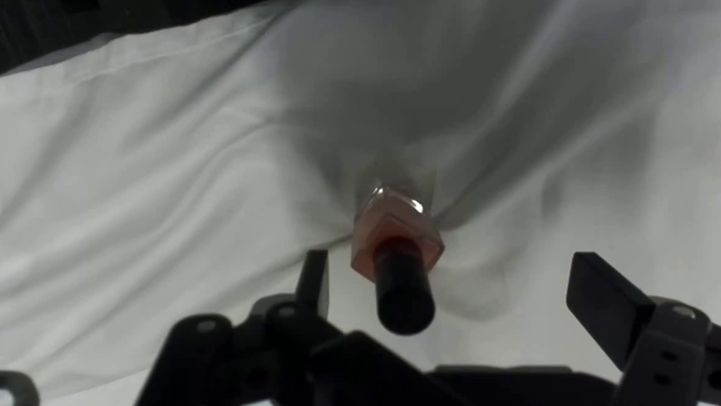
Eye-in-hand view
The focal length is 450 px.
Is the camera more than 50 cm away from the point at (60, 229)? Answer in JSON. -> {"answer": false}
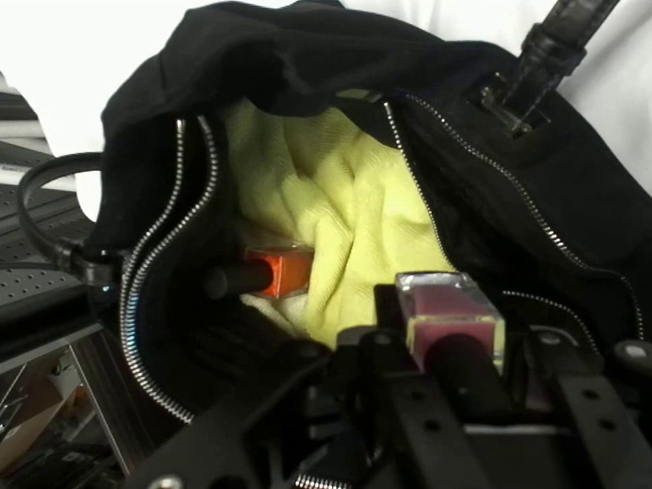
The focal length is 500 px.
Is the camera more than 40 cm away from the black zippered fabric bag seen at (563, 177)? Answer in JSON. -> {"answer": false}
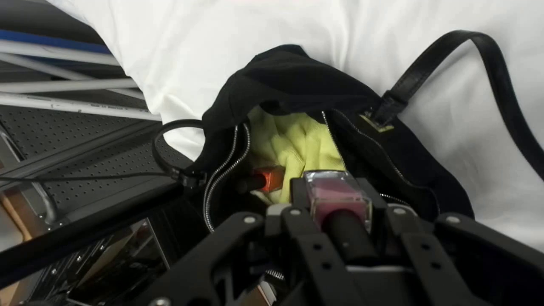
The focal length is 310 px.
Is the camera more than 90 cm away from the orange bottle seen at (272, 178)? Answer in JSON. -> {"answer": false}
